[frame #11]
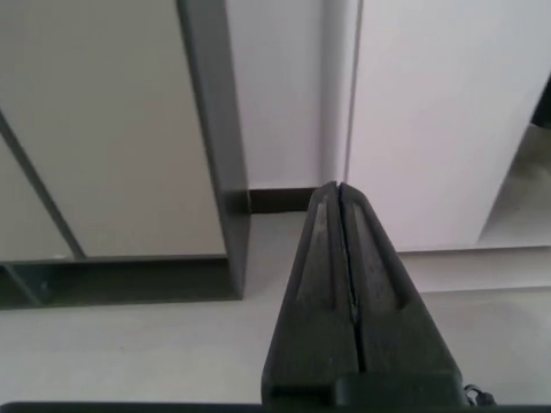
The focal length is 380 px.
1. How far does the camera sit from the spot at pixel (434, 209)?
51.7 centimetres
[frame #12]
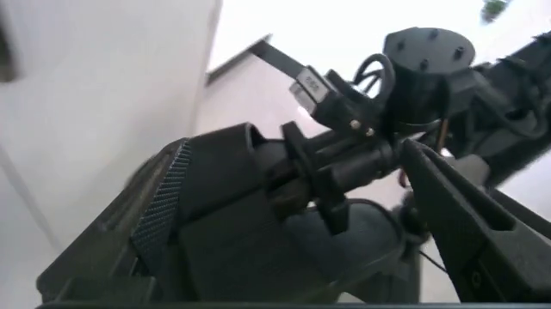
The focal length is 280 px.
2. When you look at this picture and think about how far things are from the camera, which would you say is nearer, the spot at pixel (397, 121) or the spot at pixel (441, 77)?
The spot at pixel (441, 77)
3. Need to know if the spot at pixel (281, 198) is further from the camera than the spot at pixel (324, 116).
Yes
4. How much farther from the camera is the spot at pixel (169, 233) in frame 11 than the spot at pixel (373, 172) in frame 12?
32.4 centimetres
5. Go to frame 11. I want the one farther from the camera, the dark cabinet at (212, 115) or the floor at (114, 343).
The floor
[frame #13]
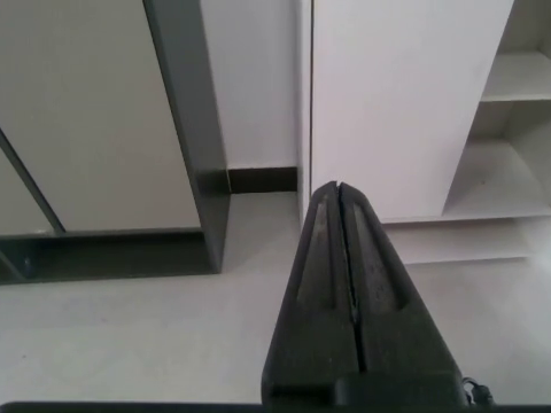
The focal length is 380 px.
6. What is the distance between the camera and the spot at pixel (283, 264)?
71.0 centimetres
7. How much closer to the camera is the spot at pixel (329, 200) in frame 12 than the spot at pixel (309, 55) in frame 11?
40.7 centimetres
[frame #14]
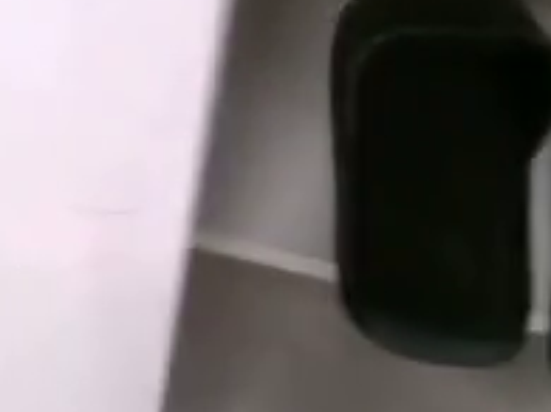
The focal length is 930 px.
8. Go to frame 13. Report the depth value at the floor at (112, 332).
62.5 centimetres
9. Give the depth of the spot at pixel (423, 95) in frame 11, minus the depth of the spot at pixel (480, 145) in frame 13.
-32.5 centimetres
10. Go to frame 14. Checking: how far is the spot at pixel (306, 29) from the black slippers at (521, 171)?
13.5 centimetres
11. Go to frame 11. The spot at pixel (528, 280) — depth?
62.8 centimetres
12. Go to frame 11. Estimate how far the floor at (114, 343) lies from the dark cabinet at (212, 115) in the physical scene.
40.9 centimetres
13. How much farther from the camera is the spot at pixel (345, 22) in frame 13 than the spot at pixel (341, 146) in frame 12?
18.0 centimetres
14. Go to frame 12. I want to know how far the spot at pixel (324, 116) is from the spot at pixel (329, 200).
7.0 centimetres
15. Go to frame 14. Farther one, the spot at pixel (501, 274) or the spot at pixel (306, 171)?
The spot at pixel (306, 171)
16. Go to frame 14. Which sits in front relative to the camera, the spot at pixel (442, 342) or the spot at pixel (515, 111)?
The spot at pixel (442, 342)
